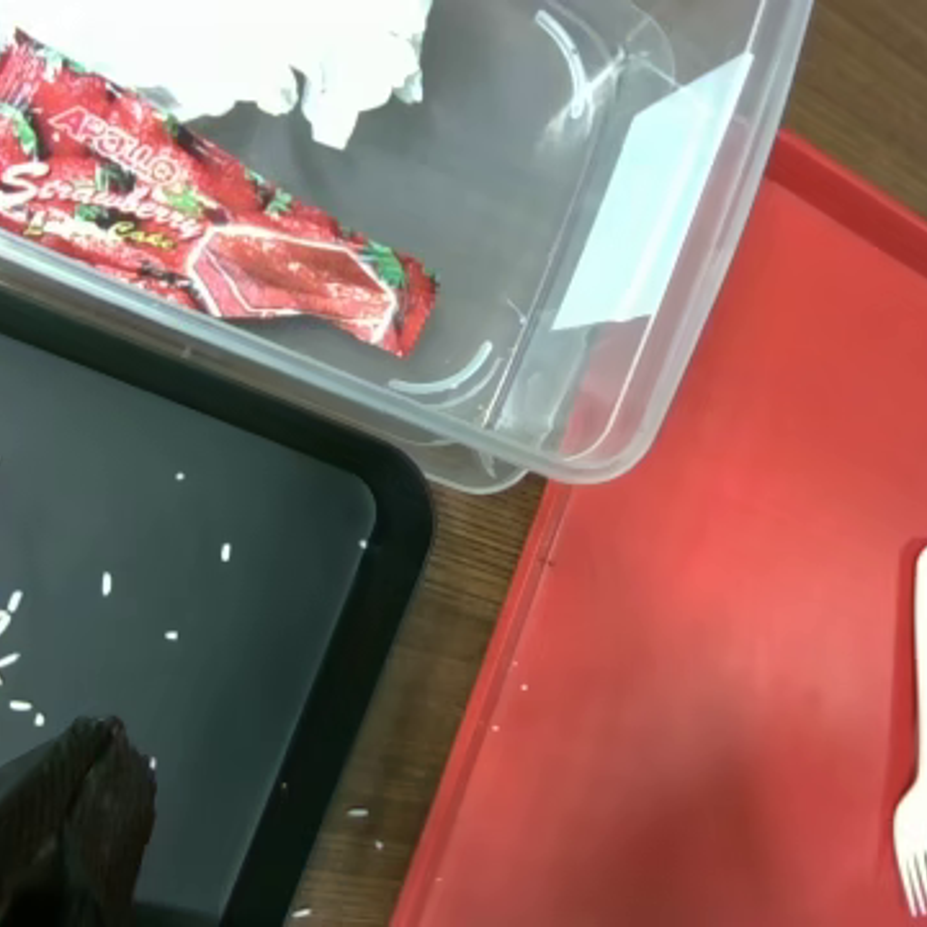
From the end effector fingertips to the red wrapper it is 210 millimeters.
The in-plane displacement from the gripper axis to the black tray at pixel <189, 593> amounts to 111 millimeters left and 76 millimeters down.
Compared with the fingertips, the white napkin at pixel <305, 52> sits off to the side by 71 millimeters left.
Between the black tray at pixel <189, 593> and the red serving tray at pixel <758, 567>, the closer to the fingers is the black tray.
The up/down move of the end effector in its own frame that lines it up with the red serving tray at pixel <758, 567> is 113 millimeters down.
